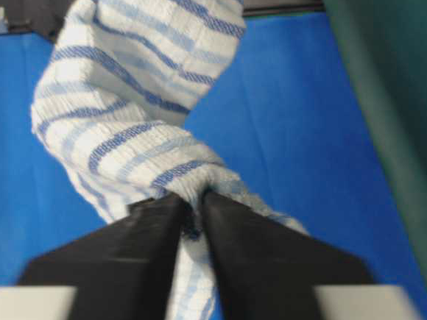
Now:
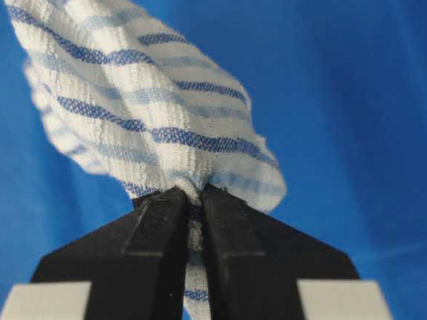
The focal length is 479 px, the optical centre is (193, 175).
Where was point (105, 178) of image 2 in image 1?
hidden
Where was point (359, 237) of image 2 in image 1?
out of view
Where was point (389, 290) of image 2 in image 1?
out of view
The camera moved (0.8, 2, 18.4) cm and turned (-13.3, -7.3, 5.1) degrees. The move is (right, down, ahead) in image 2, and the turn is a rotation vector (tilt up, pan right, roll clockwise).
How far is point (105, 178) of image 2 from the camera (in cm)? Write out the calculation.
In image 1: hidden, so can't triangulate
Estimated depth ≈ 35.9 cm
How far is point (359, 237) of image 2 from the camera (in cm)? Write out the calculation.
In image 1: out of view, so can't triangulate
Estimated depth ≈ 34.1 cm
